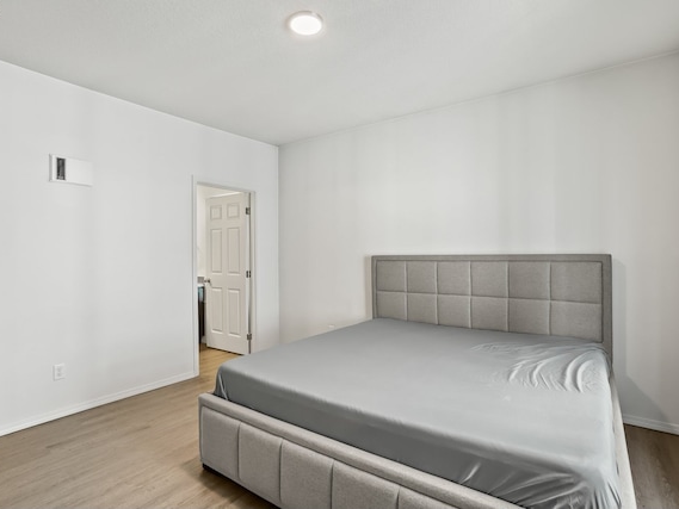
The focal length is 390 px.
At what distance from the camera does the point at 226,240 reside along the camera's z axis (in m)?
4.80

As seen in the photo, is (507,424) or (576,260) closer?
(507,424)

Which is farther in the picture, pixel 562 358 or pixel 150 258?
pixel 150 258

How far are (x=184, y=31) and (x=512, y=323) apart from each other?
305 cm

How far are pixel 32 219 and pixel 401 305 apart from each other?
3.03m

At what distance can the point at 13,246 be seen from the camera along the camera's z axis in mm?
2606

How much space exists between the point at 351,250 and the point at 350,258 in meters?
0.08

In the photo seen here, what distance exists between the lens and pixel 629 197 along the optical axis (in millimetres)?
2782

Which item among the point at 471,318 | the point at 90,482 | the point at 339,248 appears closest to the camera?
the point at 90,482

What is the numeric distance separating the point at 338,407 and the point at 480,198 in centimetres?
234

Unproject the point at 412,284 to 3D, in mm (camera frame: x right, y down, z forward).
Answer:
(669, 277, 3622)

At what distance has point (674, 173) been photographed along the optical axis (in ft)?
8.70

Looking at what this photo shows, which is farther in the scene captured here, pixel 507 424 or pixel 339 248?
pixel 339 248

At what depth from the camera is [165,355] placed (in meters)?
3.59

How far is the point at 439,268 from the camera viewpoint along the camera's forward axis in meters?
3.46

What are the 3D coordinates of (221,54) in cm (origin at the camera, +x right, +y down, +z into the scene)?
(-77, -131, 251)

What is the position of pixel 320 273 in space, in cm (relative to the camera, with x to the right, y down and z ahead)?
(-22, 22, 439)

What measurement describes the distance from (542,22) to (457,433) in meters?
2.26

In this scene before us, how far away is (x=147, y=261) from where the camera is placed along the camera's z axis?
3.43 metres

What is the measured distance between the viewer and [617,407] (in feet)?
6.98

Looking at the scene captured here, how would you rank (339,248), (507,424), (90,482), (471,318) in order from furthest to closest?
(339,248), (471,318), (90,482), (507,424)

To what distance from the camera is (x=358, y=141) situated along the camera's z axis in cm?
407

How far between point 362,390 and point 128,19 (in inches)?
92.1
